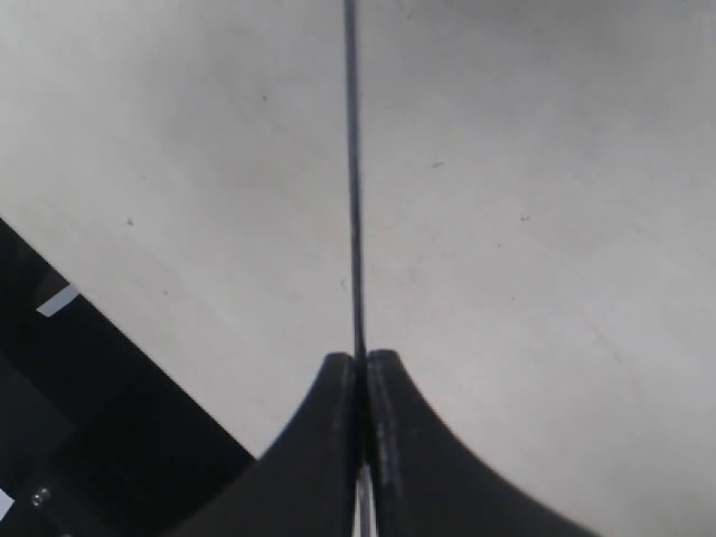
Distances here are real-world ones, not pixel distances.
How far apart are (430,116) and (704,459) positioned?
0.167 m

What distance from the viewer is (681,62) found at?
0.191 m

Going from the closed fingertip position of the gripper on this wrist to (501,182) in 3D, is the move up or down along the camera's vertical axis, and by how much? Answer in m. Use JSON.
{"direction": "up", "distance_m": 0.058}

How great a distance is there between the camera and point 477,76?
0.687ft

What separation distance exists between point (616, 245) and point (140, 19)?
21.9 centimetres

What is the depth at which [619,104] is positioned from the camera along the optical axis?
0.198 metres

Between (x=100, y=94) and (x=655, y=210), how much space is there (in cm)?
24.0

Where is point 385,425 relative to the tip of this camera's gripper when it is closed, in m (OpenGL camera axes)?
(0.003, 0.006, 0.035)

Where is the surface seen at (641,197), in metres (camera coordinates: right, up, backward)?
(0.103, 0.017, -0.201)

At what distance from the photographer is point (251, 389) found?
262mm

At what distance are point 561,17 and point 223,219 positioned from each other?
15.9cm

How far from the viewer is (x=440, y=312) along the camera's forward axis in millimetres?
229

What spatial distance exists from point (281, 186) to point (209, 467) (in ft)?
0.574

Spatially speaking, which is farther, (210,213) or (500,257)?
(210,213)

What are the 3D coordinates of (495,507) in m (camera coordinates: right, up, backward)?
(0.016, -0.029, -0.063)

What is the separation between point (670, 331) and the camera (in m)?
0.206

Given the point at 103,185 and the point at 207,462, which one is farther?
the point at 207,462

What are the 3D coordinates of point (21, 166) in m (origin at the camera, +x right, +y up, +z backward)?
(-0.166, 0.039, -0.276)

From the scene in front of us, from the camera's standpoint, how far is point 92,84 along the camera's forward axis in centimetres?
25.7

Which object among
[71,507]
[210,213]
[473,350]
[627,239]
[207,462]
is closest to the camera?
[627,239]

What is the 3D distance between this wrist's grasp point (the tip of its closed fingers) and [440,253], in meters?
0.114

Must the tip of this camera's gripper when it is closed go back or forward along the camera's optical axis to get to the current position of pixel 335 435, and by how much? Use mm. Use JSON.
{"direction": "back", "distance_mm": 37}

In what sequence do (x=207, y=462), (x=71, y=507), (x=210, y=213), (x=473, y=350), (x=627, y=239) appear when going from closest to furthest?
1. (x=627, y=239)
2. (x=473, y=350)
3. (x=210, y=213)
4. (x=71, y=507)
5. (x=207, y=462)

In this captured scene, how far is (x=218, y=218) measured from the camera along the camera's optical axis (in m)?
0.250

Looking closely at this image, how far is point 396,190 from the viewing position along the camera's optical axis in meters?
0.225

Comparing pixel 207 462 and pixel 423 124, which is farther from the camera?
pixel 207 462

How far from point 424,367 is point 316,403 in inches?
5.86
